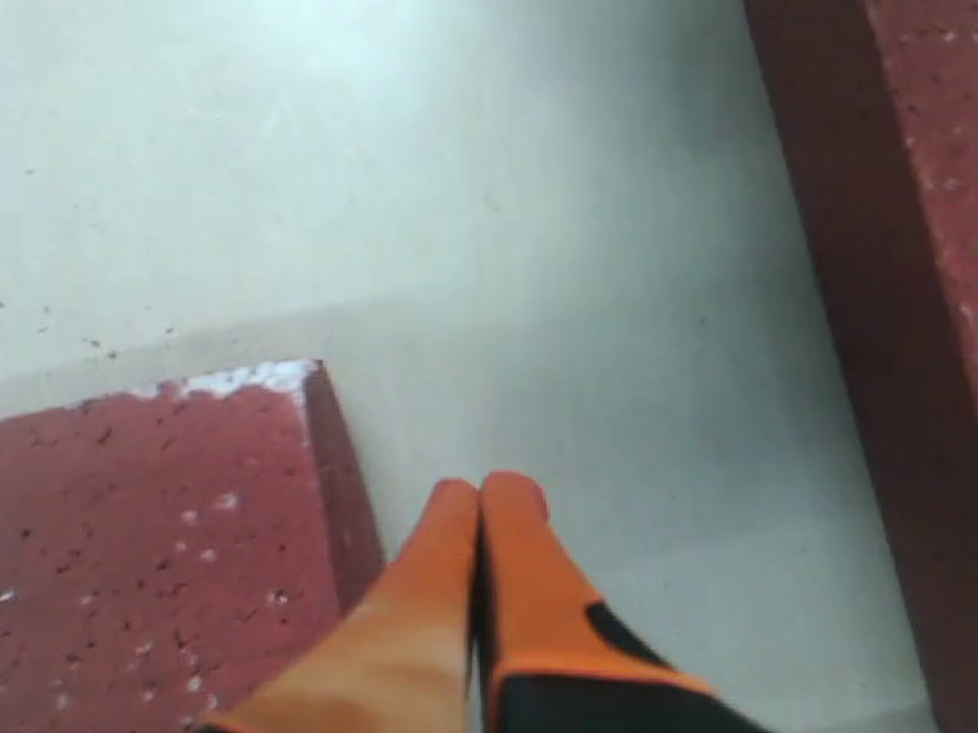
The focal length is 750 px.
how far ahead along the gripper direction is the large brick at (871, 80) around 0.05 m
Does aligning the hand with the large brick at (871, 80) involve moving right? yes
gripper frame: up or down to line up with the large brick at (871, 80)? up
